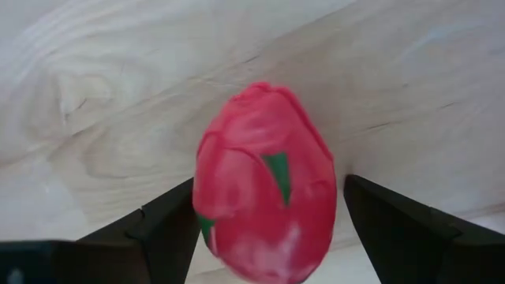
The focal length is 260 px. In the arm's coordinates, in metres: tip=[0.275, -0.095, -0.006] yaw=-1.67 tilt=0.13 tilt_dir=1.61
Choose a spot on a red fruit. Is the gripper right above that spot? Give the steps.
Red fruit: at (265, 192)
Where the gripper would land: (278, 189)
Gap right in the picture ~ -0.002 m
Gap up in the picture ~ 0.021 m
Picture right, in the arm's axes = (cos(yaw), sin(yaw)) = (cos(-1.67), sin(-1.67)) = (-0.099, -0.995)
Picture up, in the arm's axes = (-sin(yaw), cos(yaw)) = (0.995, -0.099)
Move = gap right * picture right + gap up * picture up = -0.002 * (-0.099, -0.995) + 0.021 * (0.995, -0.099) = (0.021, 0.000) m
Target = tip + move = (0.275, -0.095) + (0.021, 0.000) = (0.296, -0.095) m
Distance to move = sqrt(0.021**2 + 0.000**2) = 0.021 m
Lined up (within 0.02 m)? 0.021 >= 0.02, so no
